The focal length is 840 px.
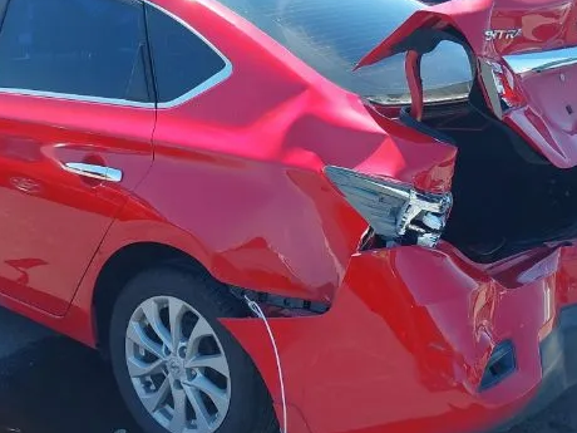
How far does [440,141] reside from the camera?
2464 mm

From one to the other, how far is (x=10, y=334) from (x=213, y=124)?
6.16 feet

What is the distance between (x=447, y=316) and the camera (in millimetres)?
2396

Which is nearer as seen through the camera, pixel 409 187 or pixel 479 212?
pixel 409 187

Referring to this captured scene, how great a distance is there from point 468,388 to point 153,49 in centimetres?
158

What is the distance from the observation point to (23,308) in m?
3.49

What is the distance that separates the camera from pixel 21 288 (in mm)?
3435

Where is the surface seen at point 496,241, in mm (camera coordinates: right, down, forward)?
(712, 86, 2953)

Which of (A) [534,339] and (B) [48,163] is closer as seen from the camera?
(A) [534,339]

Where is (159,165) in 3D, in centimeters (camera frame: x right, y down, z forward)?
(-43, -17, 280)

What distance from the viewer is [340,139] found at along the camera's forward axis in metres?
2.51

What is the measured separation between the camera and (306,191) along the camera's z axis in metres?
2.51

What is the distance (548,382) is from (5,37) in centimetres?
248

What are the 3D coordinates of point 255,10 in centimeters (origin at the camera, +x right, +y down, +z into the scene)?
(-12, -75, 304)

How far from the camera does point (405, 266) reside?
2.39 m

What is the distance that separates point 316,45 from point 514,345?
120 centimetres

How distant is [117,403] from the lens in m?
3.47

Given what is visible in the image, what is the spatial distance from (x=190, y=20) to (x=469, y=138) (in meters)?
1.18

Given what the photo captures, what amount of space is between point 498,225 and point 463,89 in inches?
20.5

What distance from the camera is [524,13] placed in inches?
102

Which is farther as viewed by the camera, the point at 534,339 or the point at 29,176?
the point at 29,176
